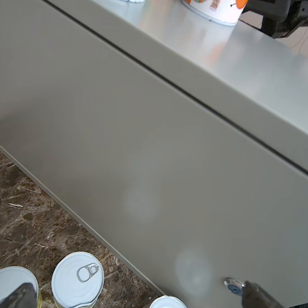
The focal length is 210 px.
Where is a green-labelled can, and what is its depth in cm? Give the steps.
Location: (77, 281)
Edge pixels: (54, 270), (99, 295)
Size in pixels = √((99 − 54)² + (295 − 270)²) = 51 px
Real size ≈ 7.5 cm
Distance from the camera = focal length × real size ÷ size in pixels = 210 × 7.5 ÷ 51 = 30.9 cm
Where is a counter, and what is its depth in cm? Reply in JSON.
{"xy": [166, 150], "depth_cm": 20.1}
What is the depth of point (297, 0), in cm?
26.5
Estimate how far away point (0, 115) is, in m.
0.38
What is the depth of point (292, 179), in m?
0.15
